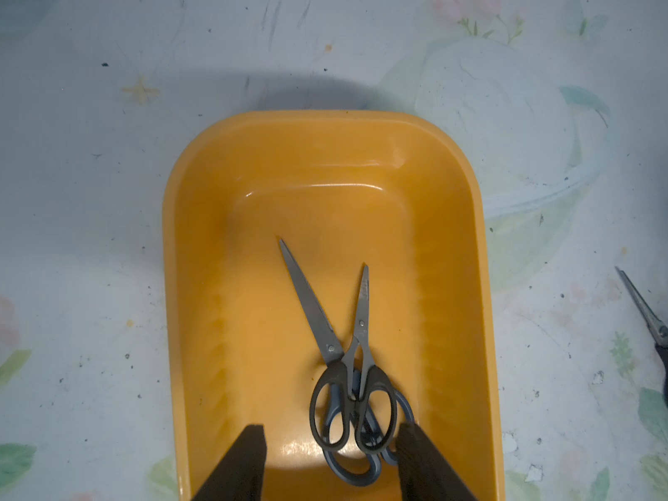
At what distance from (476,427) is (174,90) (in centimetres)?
27.7

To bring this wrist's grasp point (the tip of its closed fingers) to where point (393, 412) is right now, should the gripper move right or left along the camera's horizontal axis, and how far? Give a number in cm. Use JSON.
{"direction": "right", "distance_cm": 4.0}

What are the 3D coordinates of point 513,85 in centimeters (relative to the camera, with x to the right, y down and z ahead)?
(15.1, -12.9, 24.3)

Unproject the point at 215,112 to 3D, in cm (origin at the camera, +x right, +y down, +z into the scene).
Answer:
(-8.4, -9.1, 20.3)

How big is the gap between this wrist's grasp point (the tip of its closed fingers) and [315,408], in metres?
0.10

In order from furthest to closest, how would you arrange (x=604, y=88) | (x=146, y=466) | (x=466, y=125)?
(x=604, y=88) → (x=466, y=125) → (x=146, y=466)

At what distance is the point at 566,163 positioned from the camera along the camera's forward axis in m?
0.24

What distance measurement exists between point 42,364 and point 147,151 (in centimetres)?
14.4

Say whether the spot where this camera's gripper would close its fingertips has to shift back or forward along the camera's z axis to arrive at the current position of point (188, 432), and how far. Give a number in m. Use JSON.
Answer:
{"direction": "forward", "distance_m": 0.036}

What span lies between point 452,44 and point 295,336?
251mm

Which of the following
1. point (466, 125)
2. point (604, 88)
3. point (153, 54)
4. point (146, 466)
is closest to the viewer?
point (146, 466)

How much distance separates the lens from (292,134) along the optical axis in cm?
15.9

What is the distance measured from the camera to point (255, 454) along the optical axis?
0.08 metres

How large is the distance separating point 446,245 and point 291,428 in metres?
0.15

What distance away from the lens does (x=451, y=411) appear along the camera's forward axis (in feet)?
0.57

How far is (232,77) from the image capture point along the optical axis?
207mm

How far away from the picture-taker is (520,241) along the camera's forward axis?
23.2 centimetres

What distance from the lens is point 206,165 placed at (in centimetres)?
15.4

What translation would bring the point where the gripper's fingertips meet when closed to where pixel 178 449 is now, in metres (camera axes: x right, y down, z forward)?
(-0.071, 0.031, 0.032)

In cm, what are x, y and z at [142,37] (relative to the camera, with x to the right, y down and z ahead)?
(-13.3, -13.8, 20.0)

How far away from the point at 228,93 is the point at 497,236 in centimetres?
23.0

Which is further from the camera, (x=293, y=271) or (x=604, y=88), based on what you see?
(x=604, y=88)

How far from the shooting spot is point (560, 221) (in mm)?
239

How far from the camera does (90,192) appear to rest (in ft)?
0.61

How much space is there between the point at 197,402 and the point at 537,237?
10.65 inches

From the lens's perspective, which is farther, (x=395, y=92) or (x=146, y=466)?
(x=395, y=92)

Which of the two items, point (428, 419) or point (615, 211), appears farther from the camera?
point (615, 211)
